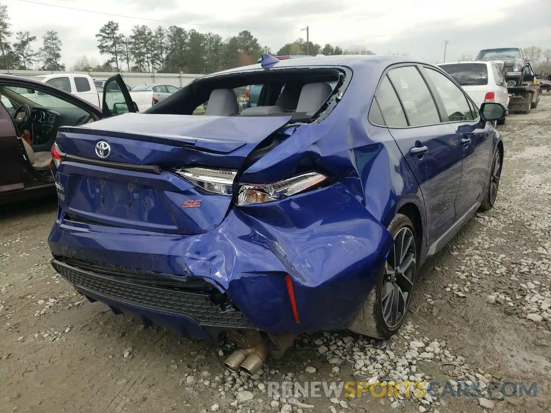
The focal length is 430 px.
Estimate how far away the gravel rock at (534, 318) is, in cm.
272.1
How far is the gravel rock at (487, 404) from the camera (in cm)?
199.0
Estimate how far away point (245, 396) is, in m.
2.080
